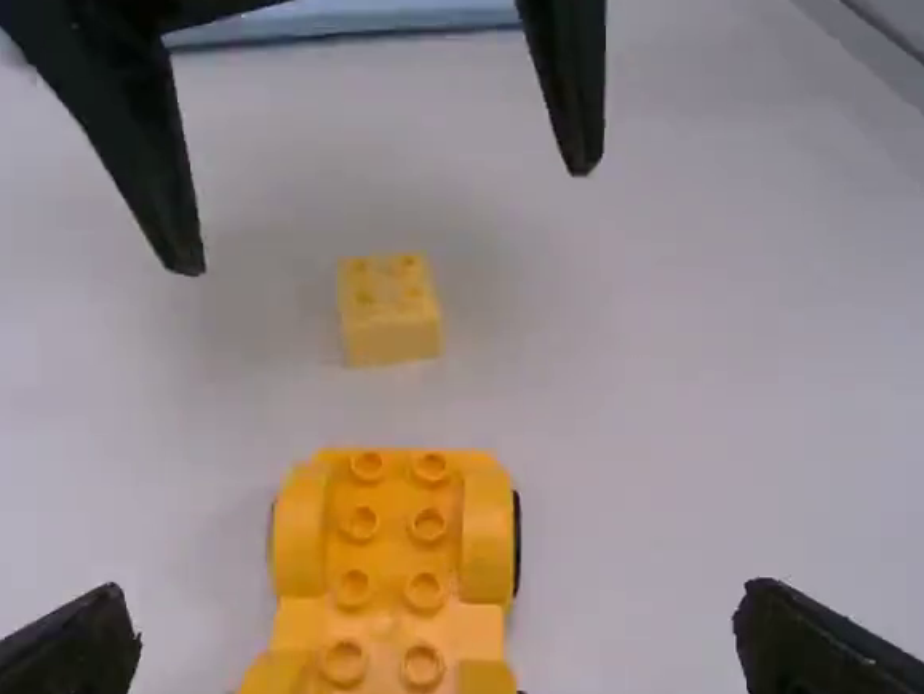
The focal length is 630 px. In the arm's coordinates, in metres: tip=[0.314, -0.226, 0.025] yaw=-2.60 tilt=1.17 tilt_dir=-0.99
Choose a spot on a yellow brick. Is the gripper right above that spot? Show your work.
Yellow brick: at (390, 312)
Spot straight below the gripper: (455, 687)
Offset right in the picture: about -0.018 m
Offset up in the picture: about 0.117 m
Picture right, in the arm's axes = (cos(yaw), sin(yaw)) = (cos(-2.60), sin(-2.60)) = (-0.857, -0.516)
Picture up, in the arm's axes = (-sin(yaw), cos(yaw)) = (0.516, -0.857)
Move = offset right * picture right + offset up * picture up = -0.018 * (-0.857, -0.516) + 0.117 * (0.516, -0.857) = (0.076, -0.091) m
Goal = tip + move = (0.314, -0.226) + (0.076, -0.091) = (0.390, -0.317) m
Distance to move = sqrt(0.076^2 + (-0.091)^2) = 0.119 m
Lined up (within 0.02 m)? 0.119 >= 0.02, so no
